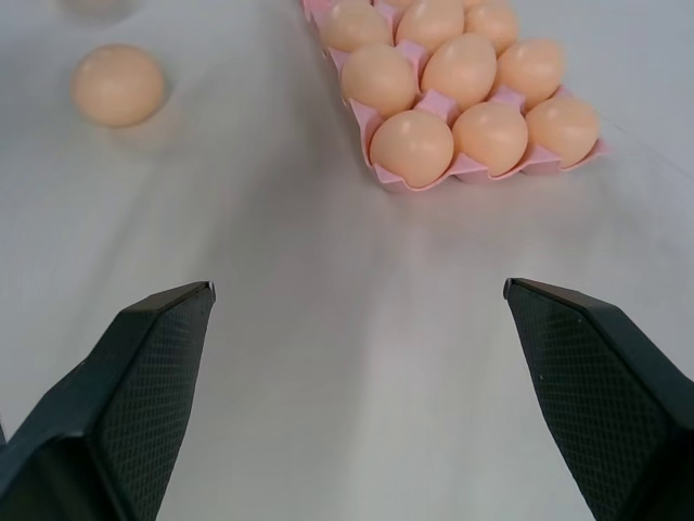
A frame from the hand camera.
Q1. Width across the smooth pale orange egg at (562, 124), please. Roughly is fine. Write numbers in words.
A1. Thirty-seven millimetres

